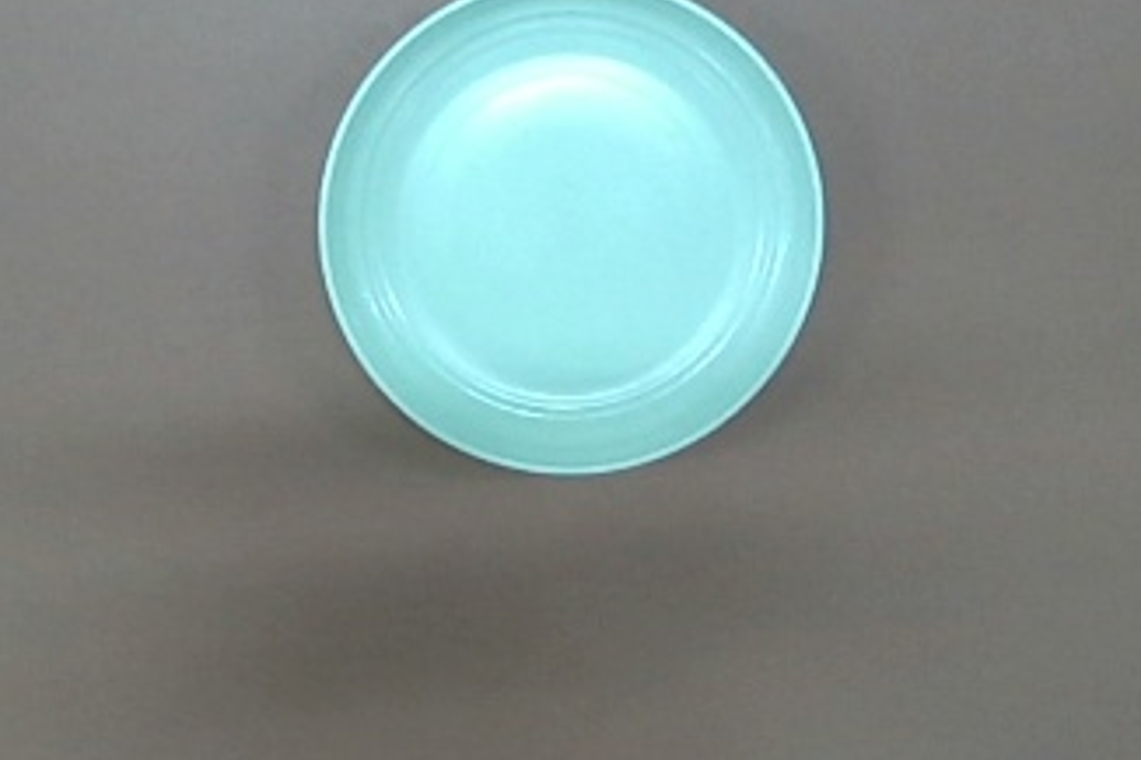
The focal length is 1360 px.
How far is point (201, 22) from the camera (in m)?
0.55
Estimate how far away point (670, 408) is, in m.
0.55
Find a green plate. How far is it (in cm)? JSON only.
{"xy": [572, 201], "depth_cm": 55.0}
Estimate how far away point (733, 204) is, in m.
0.55
